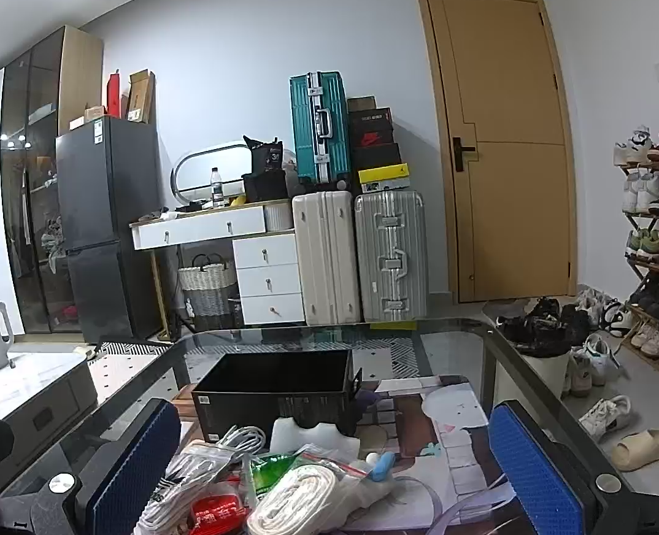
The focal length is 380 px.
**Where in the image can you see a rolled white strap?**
(298,507)

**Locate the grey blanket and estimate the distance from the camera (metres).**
I can't see the grey blanket here.

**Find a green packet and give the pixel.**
(272,472)

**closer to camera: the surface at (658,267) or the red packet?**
the red packet

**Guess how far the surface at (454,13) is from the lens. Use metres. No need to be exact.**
2.0 meters

